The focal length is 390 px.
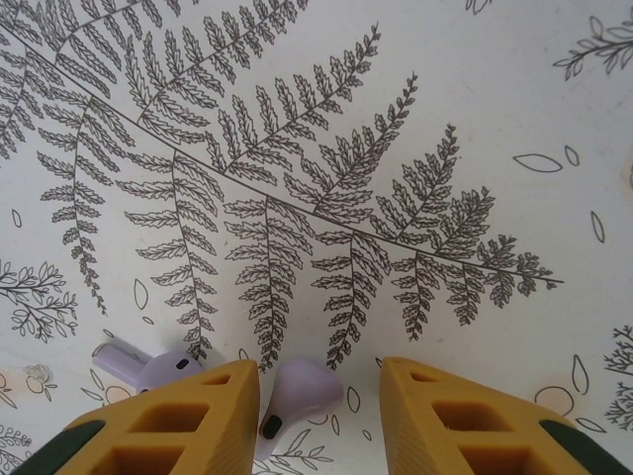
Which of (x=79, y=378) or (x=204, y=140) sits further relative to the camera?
(x=79, y=378)

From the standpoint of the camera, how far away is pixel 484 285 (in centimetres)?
8.6

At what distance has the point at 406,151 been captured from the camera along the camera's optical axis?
0.083 m

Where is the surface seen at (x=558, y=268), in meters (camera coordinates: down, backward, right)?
(0.007, -0.082, 0.051)

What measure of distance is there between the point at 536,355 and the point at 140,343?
0.099 metres

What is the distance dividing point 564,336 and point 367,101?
2.63 inches

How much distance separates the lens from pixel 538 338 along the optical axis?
8.6 centimetres

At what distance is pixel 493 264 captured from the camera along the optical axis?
84 mm

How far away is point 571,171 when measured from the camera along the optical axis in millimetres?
78

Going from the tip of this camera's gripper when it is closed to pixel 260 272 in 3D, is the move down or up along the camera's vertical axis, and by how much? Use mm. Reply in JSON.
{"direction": "up", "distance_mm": 25}

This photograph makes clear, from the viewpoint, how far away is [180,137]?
0.092 m

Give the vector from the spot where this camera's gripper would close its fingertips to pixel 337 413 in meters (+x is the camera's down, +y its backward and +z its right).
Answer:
(0.011, -0.005, 0.005)

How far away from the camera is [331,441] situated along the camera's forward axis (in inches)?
3.95

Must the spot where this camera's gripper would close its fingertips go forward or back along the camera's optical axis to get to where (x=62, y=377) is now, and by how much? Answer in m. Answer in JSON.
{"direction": "forward", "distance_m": 0.019}

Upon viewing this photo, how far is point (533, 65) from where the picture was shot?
0.076m

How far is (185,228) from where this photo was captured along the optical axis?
0.096 metres

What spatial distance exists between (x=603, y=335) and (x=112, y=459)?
3.79 inches

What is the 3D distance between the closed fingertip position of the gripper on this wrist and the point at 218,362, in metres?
0.028

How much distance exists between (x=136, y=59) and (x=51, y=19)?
2.4 centimetres

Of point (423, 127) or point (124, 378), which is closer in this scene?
point (423, 127)

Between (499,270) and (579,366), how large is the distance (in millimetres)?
28

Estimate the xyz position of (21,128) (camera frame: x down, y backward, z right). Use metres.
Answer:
(-0.028, -0.099, -0.076)

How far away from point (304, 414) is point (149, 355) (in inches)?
1.79

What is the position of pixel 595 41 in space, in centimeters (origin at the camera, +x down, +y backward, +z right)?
(-3.7, -7.3, 5.3)
